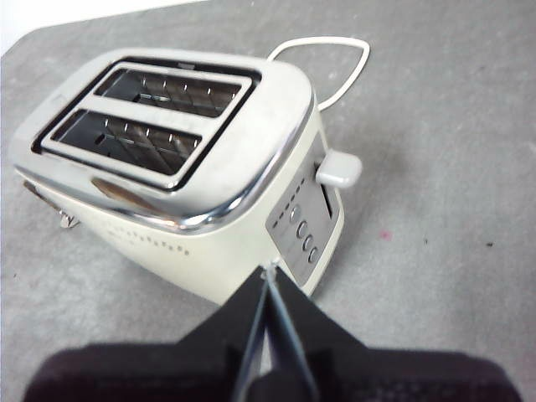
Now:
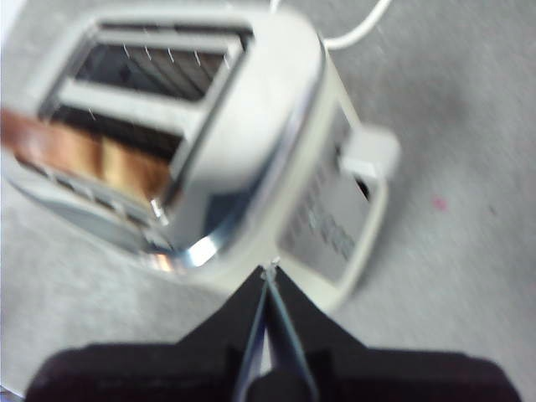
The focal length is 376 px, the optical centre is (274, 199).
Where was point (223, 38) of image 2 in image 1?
[237, 77]
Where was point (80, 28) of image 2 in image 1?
[107, 60]
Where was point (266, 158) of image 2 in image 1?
[265, 158]
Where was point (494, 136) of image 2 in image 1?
[427, 188]
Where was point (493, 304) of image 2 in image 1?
[426, 315]
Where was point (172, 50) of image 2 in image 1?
[193, 80]
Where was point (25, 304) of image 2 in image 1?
out of view
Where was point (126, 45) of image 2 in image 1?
[149, 76]
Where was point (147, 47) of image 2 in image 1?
[169, 79]
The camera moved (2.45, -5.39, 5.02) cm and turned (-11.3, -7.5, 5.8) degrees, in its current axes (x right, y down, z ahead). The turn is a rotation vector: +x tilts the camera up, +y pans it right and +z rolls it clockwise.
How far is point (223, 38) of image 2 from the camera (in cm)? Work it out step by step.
Match in image 1: (237, 77)
Lens distortion: small
Without the rotation = (237, 77) rotated by (11.3, 7.5, -5.8) degrees = (268, -8)
Shift in y = -8 - 38 = -46 px
Pixels from centre = -8 - 199 = -207 px
Depth = (focal length · move down - pixels from centre · move ahead) / shift = (376 · (-5.39) - (-207) · 5.02) / (-46) = (-2026.64 - (-1039.14)) / (-46) = -987.5 / (-46) = 21.5 cm
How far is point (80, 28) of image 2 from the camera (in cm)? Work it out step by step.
Match in image 1: (107, 60)
Lens distortion: small
Without the rotation = (107, 60) rotated by (11.3, 7.5, -5.8) degrees = (134, -5)
Shift in x = 134 - 80 = 54 px
Pixels from centre = 134 - 274 = -140 px
Depth = (focal length · move right - pixels from centre · move ahead) / shift = (376 · 2.45 - (-140) · 5.02) / 54 = (921.2 - (-702.8)) / 54 = 1624 / 54 = 30.1 cm
